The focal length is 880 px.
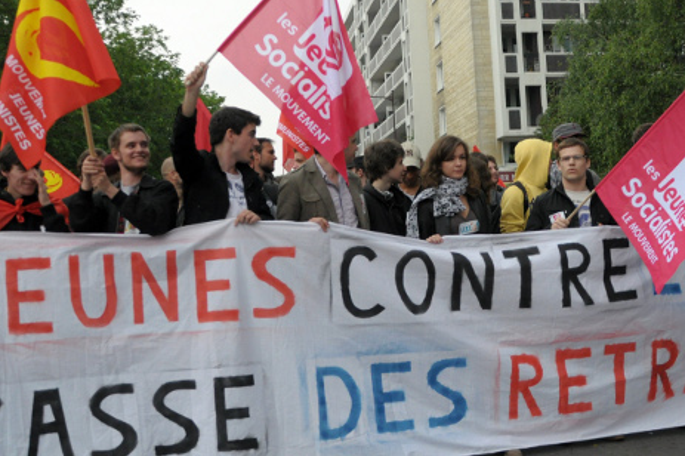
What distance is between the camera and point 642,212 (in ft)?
17.3

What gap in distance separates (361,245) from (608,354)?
170cm

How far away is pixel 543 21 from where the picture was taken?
44.7 metres

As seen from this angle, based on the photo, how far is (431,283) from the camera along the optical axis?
526cm

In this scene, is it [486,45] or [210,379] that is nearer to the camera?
[210,379]

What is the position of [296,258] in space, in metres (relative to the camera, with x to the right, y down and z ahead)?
(-0.26, 0.17, 5.11)

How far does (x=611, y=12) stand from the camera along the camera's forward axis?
30.0m

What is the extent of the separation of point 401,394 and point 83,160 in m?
2.28

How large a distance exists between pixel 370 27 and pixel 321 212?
217 ft

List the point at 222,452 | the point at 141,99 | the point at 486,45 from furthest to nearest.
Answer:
the point at 486,45, the point at 141,99, the point at 222,452

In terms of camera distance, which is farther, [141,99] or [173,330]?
[141,99]

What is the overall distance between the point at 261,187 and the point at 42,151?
51.0 inches

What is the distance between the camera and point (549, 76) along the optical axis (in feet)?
146

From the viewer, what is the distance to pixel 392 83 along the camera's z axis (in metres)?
64.0

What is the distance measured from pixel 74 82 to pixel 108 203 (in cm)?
73

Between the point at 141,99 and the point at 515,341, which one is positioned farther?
the point at 141,99

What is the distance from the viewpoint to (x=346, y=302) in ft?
16.8

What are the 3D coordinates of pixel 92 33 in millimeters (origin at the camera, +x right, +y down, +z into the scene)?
(-1460, -1142, 5259)

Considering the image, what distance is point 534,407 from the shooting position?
17.2ft

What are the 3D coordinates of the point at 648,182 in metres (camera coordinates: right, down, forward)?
(1.87, -0.27, 5.29)

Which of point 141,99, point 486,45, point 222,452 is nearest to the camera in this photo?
point 222,452

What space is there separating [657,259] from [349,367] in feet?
6.40

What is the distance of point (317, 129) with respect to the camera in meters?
5.24
